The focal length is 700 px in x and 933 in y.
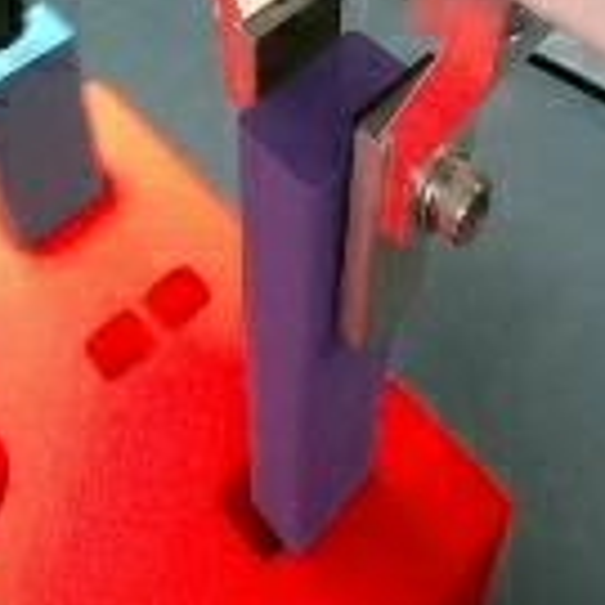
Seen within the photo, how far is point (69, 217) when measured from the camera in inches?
10.62

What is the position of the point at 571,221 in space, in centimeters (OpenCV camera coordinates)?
(12.8, -2.8, 34.1)

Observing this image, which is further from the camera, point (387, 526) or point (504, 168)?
point (504, 168)

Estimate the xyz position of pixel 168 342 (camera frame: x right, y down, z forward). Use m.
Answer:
(-0.045, 0.010, 0.237)

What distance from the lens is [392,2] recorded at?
0.45m

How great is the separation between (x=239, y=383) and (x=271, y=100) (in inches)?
4.01

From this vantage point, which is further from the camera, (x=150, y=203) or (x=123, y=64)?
(x=123, y=64)

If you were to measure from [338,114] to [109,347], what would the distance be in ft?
0.45

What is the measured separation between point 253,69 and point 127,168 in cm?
16.2

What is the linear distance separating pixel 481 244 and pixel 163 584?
205mm

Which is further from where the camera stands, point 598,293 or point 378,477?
point 598,293

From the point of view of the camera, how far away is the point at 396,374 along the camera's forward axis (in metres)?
0.29

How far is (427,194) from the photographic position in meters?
0.12

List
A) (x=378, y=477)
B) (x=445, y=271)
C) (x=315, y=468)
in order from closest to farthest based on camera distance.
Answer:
1. (x=315, y=468)
2. (x=378, y=477)
3. (x=445, y=271)

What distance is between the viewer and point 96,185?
10.76 inches

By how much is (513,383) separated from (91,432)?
0.553 feet

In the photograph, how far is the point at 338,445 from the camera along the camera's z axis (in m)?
0.18

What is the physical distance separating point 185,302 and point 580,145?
0.22 m

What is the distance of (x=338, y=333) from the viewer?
0.16 m

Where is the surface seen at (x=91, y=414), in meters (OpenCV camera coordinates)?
(-0.067, 0.027, 0.221)

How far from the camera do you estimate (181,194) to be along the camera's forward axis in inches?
10.89

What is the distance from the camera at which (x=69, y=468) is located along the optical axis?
0.688ft

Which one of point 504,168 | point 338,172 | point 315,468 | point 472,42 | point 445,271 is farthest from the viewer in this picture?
point 504,168
